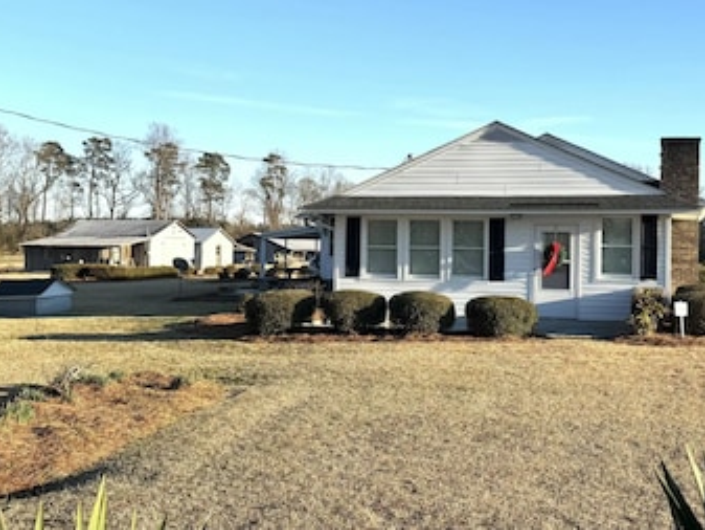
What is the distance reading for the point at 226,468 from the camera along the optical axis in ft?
18.8

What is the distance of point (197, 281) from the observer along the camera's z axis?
1410 inches

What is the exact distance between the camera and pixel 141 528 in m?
4.59

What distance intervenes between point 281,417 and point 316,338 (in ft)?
19.4

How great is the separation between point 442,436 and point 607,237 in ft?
31.7

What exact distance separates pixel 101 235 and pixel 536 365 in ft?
148

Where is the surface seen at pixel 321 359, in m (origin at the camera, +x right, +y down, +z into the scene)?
(-0.44, 1.40, 11.15)

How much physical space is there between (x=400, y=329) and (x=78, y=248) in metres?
39.6

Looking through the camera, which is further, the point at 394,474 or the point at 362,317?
the point at 362,317

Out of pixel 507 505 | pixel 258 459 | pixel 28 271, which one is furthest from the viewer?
pixel 28 271

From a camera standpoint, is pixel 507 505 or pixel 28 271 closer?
pixel 507 505

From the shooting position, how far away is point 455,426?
6.85 meters

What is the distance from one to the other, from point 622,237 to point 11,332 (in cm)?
1239

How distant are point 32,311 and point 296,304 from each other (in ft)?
28.1

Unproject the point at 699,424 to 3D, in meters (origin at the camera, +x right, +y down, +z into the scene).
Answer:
(3.30, 1.52, 6.67)

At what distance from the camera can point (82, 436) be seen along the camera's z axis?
6.90 metres

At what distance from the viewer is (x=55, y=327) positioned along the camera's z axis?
1605 centimetres

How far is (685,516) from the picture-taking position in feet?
6.56

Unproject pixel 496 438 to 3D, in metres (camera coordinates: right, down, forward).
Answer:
(1.27, 1.52, 6.36)

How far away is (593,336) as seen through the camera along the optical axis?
1278cm

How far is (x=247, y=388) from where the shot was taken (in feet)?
29.5

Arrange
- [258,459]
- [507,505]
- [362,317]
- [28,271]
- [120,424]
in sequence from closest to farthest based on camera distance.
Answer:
[507,505]
[258,459]
[120,424]
[362,317]
[28,271]
